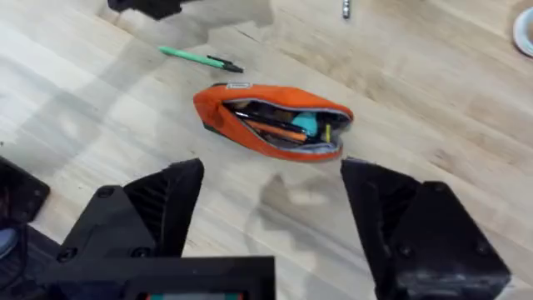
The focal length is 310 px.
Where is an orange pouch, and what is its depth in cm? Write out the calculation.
Pixel: (248, 112)
Endpoints: (197, 93), (340, 141)
Size in pixels = √((340 - 197)² + (141 - 93)²) = 151 px
True size ≈ 22.1 cm
Distance = focal length · true size / size in pixels = 310 · 22.1 / 151 = 45.4 cm
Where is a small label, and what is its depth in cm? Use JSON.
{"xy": [234, 86], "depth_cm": 42.3}
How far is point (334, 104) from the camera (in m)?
0.397
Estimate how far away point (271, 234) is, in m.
0.476
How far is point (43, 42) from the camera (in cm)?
52.8
